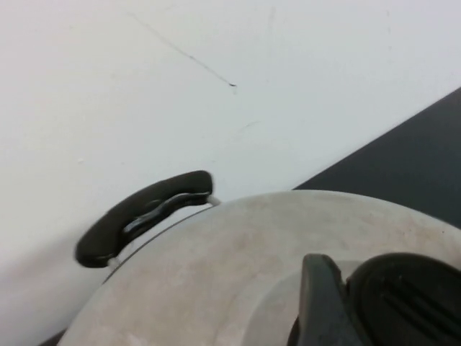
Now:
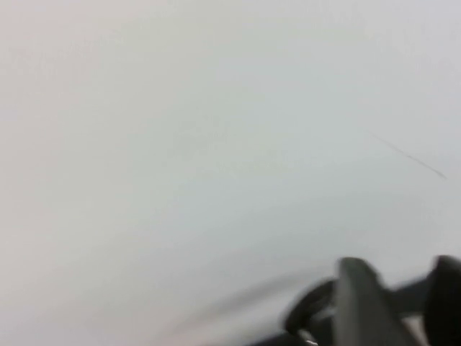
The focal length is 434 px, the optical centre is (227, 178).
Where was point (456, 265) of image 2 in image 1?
on the gripper
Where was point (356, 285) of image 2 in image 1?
on the gripper
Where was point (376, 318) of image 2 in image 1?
on the gripper
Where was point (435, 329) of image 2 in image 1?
on the gripper
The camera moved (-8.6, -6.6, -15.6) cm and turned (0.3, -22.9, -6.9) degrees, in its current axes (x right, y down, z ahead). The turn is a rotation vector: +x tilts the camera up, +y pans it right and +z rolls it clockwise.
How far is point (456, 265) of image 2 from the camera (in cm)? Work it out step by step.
Same point in image 1: it moves with the camera, so can't triangulate
Estimated depth ~ 10.4 cm
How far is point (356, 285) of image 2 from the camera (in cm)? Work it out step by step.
Same point in image 1: it moves with the camera, so can't triangulate
Estimated depth ~ 9.3 cm
